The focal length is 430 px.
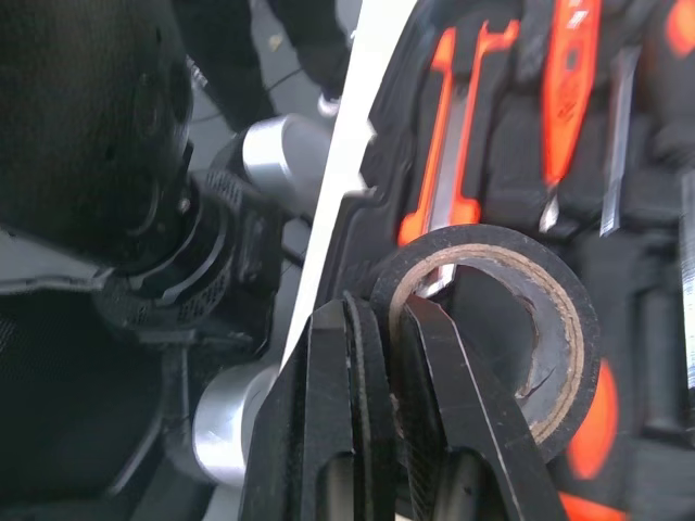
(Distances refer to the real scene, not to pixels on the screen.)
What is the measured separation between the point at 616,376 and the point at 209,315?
0.213 meters

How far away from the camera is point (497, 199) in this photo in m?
0.160

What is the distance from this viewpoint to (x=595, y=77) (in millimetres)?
169

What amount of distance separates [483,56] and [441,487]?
190 millimetres

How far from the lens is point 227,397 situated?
0.259 metres

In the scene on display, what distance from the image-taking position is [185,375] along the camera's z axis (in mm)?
272

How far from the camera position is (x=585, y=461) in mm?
116

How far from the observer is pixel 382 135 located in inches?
7.50

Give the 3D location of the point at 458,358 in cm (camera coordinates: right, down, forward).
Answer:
(1.8, 1.6, 7.0)

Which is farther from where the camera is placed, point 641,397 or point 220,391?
point 220,391

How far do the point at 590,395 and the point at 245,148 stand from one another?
1.200 ft

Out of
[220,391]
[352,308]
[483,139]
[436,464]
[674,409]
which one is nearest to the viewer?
[436,464]

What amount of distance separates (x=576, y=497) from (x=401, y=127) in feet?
0.493

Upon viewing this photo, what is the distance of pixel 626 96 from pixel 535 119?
0.032 m

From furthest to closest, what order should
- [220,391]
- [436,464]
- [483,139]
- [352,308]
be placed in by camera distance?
[220,391], [483,139], [352,308], [436,464]

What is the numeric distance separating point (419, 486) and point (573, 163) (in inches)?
5.38

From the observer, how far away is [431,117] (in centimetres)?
19.3

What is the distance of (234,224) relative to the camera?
11.23 inches

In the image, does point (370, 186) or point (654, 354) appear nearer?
point (654, 354)

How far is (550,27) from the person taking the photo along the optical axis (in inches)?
7.36

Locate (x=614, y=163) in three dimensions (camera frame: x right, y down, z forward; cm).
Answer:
(9.5, -3.5, 15.1)

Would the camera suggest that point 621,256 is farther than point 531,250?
Yes

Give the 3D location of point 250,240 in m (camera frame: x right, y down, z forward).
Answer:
(-0.068, -0.014, 0.293)
